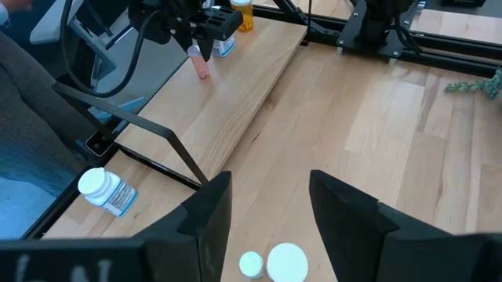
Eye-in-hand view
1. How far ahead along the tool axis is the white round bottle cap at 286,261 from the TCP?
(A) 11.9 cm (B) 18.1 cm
(A)
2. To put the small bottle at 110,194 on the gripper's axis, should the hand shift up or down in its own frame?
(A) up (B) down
(B)
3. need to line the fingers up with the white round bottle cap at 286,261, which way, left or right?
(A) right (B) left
(A)
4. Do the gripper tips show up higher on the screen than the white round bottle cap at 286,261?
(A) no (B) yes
(B)
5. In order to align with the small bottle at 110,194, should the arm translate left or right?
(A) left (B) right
(A)
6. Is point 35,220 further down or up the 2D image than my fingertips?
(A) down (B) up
(A)
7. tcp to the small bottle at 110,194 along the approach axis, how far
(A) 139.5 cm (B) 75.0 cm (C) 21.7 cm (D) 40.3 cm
(C)
